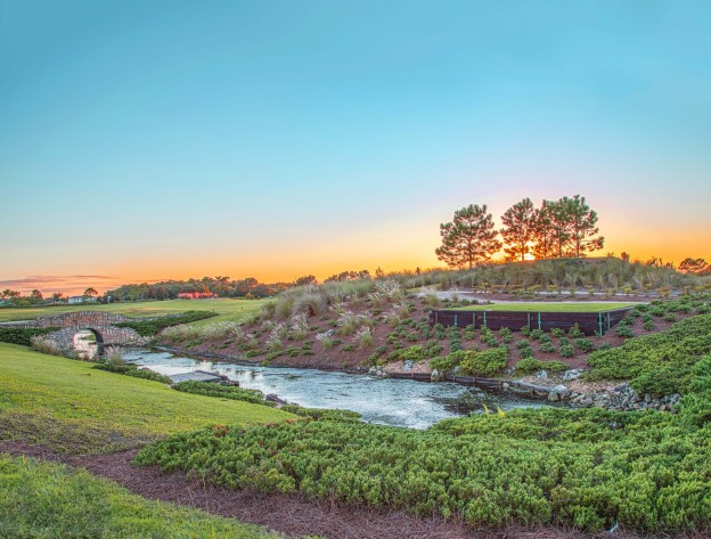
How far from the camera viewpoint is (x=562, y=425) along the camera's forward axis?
27.2ft

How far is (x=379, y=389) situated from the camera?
16781mm

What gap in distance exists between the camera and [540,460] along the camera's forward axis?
551 cm

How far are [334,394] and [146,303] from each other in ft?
156

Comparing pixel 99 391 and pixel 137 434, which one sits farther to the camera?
pixel 99 391

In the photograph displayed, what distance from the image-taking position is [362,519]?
4652mm

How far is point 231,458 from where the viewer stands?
5789 mm

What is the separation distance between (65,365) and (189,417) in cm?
1023

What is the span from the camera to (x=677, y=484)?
4.71 m

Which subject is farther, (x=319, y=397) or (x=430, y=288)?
(x=430, y=288)

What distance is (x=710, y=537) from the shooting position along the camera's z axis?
13.7 feet

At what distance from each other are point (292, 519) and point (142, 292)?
66890 millimetres

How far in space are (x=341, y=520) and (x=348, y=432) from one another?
2337 mm

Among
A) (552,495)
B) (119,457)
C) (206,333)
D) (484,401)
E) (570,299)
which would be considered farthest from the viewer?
(206,333)

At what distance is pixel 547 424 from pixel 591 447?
2.49 m

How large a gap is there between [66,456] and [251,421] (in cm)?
347

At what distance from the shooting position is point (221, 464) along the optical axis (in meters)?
5.77

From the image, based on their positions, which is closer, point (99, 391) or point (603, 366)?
point (99, 391)

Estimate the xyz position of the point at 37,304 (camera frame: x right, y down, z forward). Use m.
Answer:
(-35.12, 3.90, 51.69)

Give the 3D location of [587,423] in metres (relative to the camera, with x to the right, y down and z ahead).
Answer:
(3.96, 2.63, 8.01)

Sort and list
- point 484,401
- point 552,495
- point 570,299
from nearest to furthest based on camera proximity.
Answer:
1. point 552,495
2. point 484,401
3. point 570,299

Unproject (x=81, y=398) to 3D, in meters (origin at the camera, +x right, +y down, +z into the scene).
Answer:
(-5.28, 2.48, 9.03)

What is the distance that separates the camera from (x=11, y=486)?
471cm
